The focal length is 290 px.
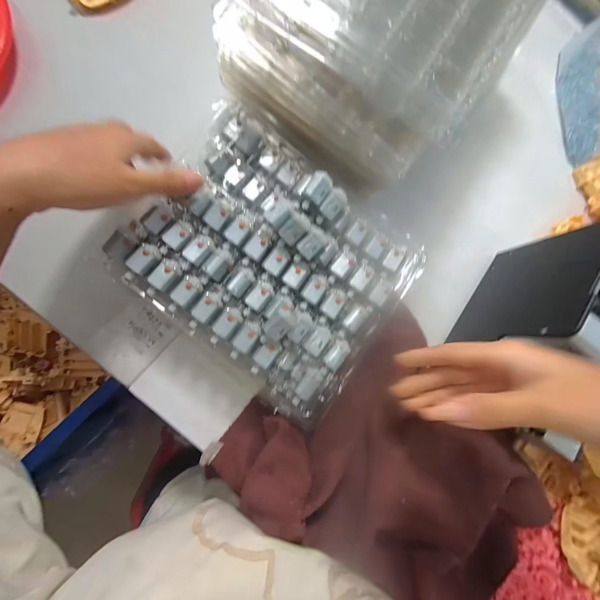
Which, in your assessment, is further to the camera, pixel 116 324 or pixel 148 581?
pixel 116 324

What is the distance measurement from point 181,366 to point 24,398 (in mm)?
377

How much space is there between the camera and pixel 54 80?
347mm

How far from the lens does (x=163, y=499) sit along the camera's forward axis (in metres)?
0.396

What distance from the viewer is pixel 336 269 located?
26.8 centimetres

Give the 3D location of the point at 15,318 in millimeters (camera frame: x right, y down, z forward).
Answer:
(-458, 30, 466)

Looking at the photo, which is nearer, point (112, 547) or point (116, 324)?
point (112, 547)

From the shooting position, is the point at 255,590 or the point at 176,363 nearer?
the point at 255,590

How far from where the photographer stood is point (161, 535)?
8.45 inches

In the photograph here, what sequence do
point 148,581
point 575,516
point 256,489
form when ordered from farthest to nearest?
1. point 575,516
2. point 256,489
3. point 148,581

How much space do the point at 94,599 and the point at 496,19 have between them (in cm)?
48.9

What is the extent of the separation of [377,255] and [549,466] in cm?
32.1

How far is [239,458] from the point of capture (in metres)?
0.295

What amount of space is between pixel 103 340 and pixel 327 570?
29.2 centimetres

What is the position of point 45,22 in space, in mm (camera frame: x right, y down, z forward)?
(-287, -313, 327)

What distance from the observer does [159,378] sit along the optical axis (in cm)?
29.8

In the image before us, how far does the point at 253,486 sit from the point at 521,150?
0.525 metres

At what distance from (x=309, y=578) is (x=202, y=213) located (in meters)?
0.307

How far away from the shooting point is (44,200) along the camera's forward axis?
178 millimetres

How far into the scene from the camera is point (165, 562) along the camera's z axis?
7.45 inches

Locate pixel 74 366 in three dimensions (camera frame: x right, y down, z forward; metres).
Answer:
(-0.398, 0.116, 0.510)

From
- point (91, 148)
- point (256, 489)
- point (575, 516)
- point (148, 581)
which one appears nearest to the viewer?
point (148, 581)

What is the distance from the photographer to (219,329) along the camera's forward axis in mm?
249
